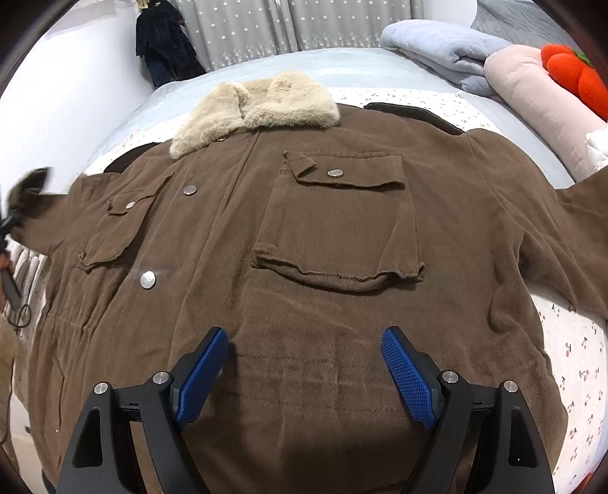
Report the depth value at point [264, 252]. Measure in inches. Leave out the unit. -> 6
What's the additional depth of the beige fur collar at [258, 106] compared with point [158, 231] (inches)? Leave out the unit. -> 3
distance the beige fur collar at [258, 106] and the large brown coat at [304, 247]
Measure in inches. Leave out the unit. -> 10
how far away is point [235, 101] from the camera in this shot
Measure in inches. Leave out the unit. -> 12
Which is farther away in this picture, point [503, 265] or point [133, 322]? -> point [133, 322]
